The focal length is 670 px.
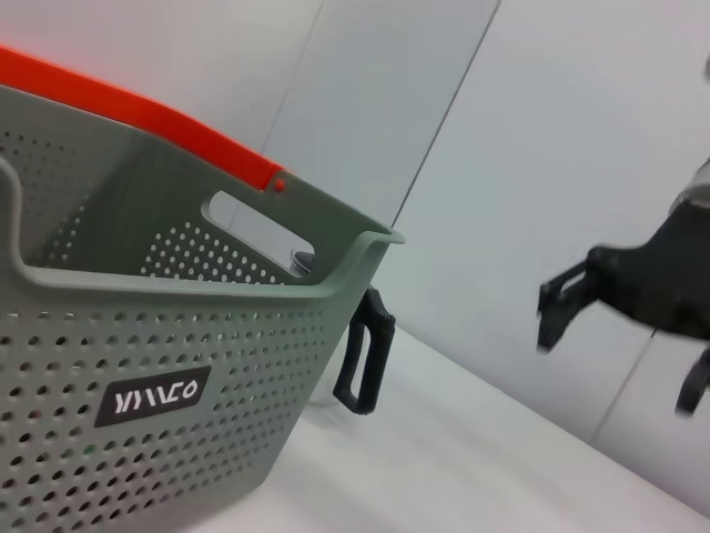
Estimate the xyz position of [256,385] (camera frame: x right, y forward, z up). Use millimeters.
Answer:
(-49, 361, -61)

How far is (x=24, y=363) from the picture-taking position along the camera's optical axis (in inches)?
9.28

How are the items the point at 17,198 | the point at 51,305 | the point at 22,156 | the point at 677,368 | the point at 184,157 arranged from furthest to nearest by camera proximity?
the point at 677,368 > the point at 184,157 > the point at 22,156 > the point at 51,305 > the point at 17,198

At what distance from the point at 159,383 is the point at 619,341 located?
753mm

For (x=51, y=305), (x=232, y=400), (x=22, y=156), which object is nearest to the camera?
(x=51, y=305)

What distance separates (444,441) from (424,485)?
117 mm

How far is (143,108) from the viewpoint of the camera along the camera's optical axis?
518mm

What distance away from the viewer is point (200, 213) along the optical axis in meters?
0.524

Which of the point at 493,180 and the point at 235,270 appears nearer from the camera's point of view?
the point at 235,270

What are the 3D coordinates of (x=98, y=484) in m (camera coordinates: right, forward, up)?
(-0.107, 0.293, -0.092)

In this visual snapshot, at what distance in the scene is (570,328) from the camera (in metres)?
0.925

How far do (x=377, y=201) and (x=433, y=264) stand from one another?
14.4 cm

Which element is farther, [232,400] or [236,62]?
[236,62]

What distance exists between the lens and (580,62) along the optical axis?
903 mm

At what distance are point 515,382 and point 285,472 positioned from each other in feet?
1.800

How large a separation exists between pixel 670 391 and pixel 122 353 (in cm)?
80.2

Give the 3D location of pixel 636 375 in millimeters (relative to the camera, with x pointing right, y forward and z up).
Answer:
(378, 894, -138)

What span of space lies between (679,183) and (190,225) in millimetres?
642

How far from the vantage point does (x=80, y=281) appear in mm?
229

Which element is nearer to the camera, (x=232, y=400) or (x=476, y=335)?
(x=232, y=400)

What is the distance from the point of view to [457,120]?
38.43 inches

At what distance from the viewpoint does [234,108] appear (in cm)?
62.2

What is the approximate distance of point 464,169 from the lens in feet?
3.201
